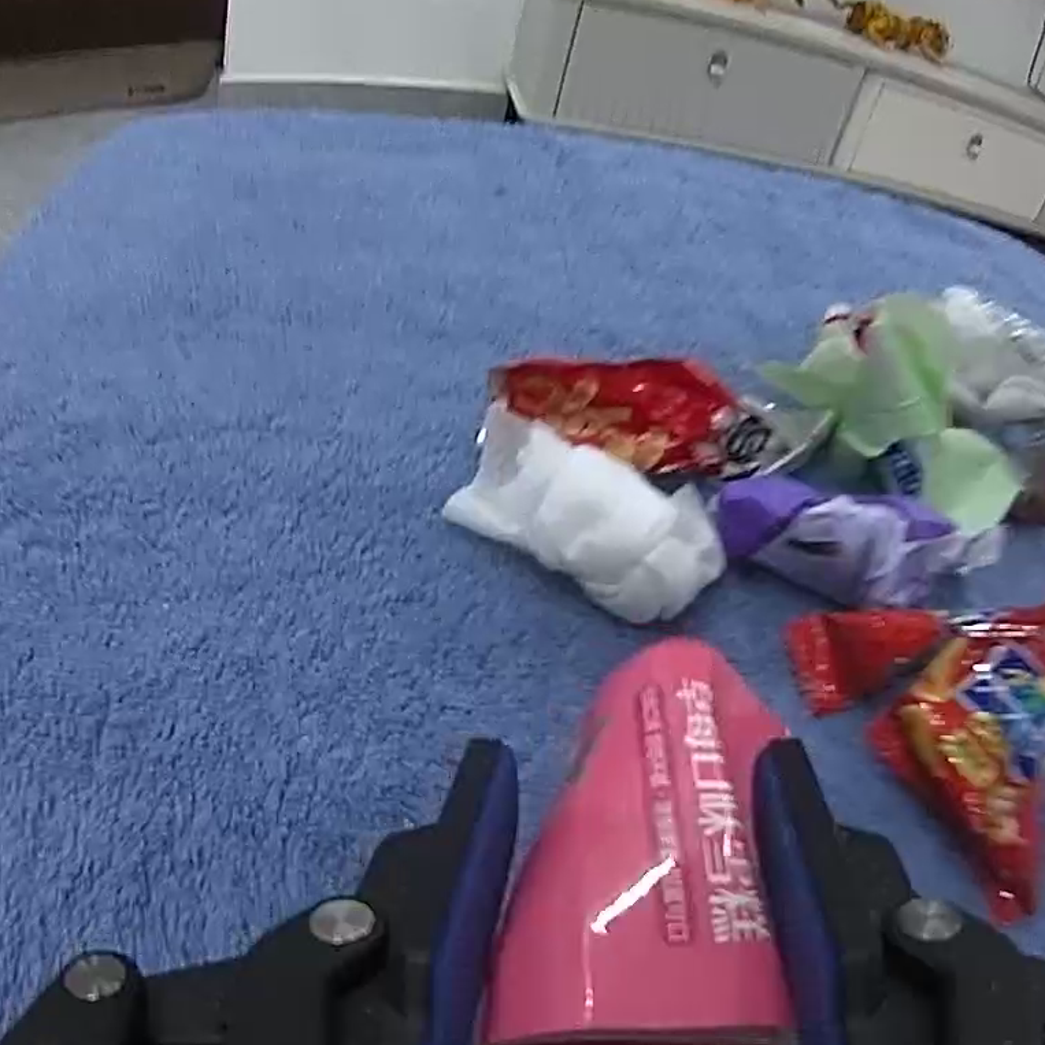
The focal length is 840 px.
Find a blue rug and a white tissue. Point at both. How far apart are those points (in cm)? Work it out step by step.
Blue rug: pixel (136, 634), depth ≈ 17.4 cm
White tissue: pixel (637, 548), depth ≈ 20.1 cm
Difference across the image ≈ 12.1 cm
Depth difference = 20.1 - 17.4 = 2.7 cm
Straight-line distance = sqrt(difference across the image^2 + depth difference^2) = sqrt(12.1^2 + 2.7^2) = 12.4 cm
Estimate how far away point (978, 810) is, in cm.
17.4
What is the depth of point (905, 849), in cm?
18.4
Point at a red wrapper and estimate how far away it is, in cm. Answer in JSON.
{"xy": [973, 733], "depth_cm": 18.0}
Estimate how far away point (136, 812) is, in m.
0.147
